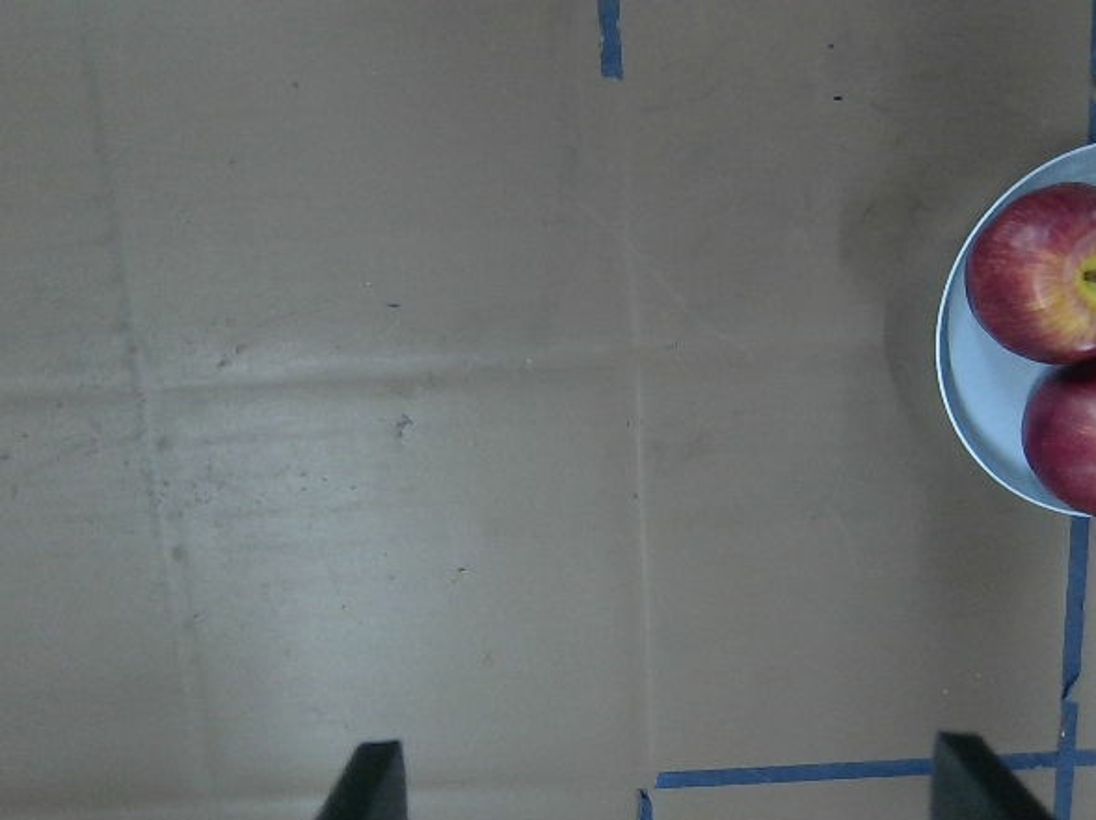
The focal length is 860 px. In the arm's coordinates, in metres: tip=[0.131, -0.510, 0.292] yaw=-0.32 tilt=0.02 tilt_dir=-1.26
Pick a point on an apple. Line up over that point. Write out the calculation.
Apple: pixel (1065, 274)
Where the gripper would land: (621, 493)
Gap right in the image ≈ 0.186 m
Gap up in the image ≈ 0.103 m
Image right, in the arm's axes = (cos(yaw), sin(yaw)) = (cos(-0.32), sin(-0.32)) = (0.949, -0.315)
Image up, in the arm's axes = (-sin(yaw), cos(yaw)) = (0.315, 0.949)
Move = gap right × image right + gap up × image up = 0.186 × (0.949, -0.315) + 0.103 × (0.315, 0.949) = (0.209, 0.039) m
New position = tip + move = (0.131, -0.510) + (0.209, 0.039) = (0.340, -0.471) m
Length of the move = √(0.209² + 0.039²) = 0.213 m
Lined up before moving (within 0.02 m)? 0.213 ≥ 0.02, so no
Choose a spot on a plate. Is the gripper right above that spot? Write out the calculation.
Plate: pixel (987, 382)
Where the gripper would land: (621, 493)
Gap right in the image ≈ 0.184 m
Gap up in the image ≈ 0.055 m
Image right, in the arm's axes = (cos(yaw), sin(yaw)) = (cos(-0.32), sin(-0.32)) = (0.949, -0.315)
Image up, in the arm's axes = (-sin(yaw), cos(yaw)) = (0.315, 0.949)
Move = gap right × image right + gap up × image up = 0.184 × (0.949, -0.315) + 0.055 × (0.315, 0.949) = (0.192, -0.006) m
New position = tip + move = (0.131, -0.510) + (0.192, -0.006) = (0.323, -0.516) m
Length of the move = √(0.192² + (-0.006)²) = 0.192 m
Lined up (within 0.02 m)? 0.192 ≥ 0.02, so no
